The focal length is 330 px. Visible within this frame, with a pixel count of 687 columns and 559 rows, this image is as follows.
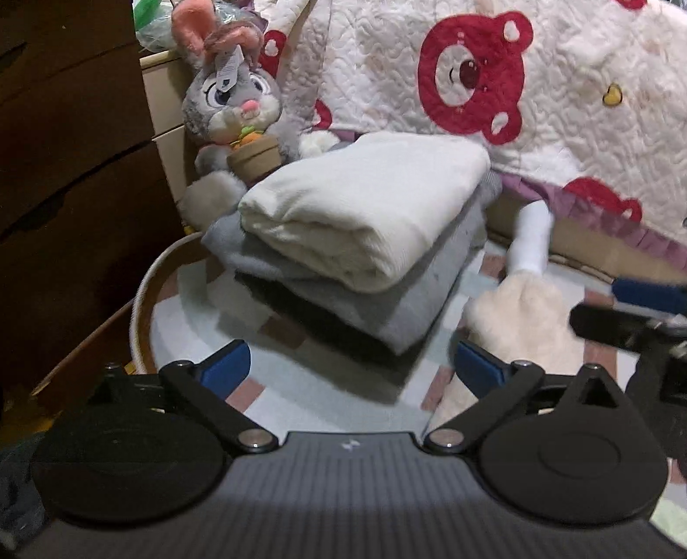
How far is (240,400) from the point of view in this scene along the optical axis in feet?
1.204

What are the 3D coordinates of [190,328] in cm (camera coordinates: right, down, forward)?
(-21.6, 7.0, 42.5)

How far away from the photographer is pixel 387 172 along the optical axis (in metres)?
0.284

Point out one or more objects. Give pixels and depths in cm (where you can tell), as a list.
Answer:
- round patterned rug (302, 391): 37.7 cm
- grey plush rabbit (232, 111): 48.1 cm
- dark wooden cabinet (70, 172)
- cream garment (363, 207): 23.8 cm

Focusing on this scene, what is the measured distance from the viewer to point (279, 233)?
29.0 centimetres

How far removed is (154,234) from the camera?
0.383 m

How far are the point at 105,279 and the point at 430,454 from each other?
1.404 feet

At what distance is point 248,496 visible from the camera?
0.151 feet

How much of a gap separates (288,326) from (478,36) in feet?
1.811

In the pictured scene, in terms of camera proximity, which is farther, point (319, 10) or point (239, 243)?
point (319, 10)

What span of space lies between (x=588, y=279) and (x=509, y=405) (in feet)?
1.923

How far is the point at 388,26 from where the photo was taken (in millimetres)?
459

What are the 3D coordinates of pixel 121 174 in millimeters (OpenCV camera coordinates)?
(-265, -122, 309)

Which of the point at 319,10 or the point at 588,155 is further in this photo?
the point at 319,10

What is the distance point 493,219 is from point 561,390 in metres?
0.562

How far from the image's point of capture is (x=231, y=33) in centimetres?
41.3

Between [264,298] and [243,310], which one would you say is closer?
[264,298]

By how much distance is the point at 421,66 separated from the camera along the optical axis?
18.86 inches
